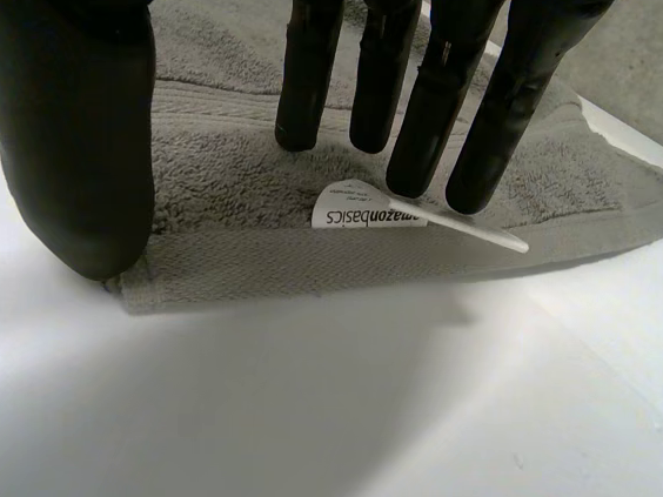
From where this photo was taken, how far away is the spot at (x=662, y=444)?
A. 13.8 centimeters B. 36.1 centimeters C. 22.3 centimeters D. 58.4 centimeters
A
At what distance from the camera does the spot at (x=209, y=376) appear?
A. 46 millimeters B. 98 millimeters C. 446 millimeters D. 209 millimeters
B
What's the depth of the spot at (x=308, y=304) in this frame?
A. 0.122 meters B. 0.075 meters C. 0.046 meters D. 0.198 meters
A
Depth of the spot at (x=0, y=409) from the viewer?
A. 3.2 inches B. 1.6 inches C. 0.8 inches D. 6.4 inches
A
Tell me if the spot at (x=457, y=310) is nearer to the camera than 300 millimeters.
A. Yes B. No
A
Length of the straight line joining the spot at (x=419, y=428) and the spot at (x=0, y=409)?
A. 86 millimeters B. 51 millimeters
A
